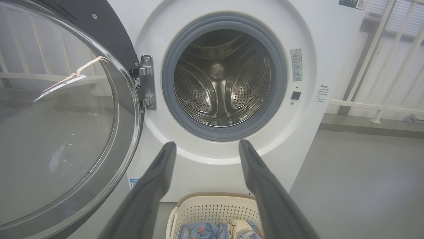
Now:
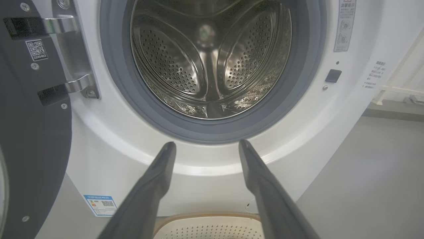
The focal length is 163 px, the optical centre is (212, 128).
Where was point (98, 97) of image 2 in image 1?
[155, 109]
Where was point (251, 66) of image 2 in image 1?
[251, 91]
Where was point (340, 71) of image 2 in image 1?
[299, 92]
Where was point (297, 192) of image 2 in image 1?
[288, 184]
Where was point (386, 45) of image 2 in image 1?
[324, 76]
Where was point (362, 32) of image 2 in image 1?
[308, 69]
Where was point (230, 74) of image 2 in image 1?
[235, 97]
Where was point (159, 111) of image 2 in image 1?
[188, 118]
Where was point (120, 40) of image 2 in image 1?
[172, 78]
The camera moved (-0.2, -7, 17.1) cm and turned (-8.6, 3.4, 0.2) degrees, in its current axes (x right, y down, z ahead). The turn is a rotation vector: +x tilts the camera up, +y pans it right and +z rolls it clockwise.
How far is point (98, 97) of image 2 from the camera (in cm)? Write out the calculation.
Match in image 1: (155, 109)
Lens distortion: small
Without the rotation = (155, 109) rotated by (8.6, -3.4, -0.2) degrees = (142, 83)
Shift in x = 142 − 98 = 44 px
Pixels from centre = 142 − 212 = -70 px
Depth = (focal length × move right − pixels from centre × move ahead) ÷ shift = (163 × (-0.2) − (-70) × 17.1) ÷ 44 = (-32.6 − (-1197)) ÷ 44 = 1164.4 ÷ 44 = 26.5 cm
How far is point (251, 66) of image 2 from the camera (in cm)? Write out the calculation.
Match in image 1: (251, 91)
Lens distortion: small
Without the rotation = (251, 91) rotated by (8.6, -3.4, -0.2) degrees = (242, 65)
Shift in x = 242 − 251 = -9 px, too small to triangulate
Estimated depth ≈ 61.0 cm
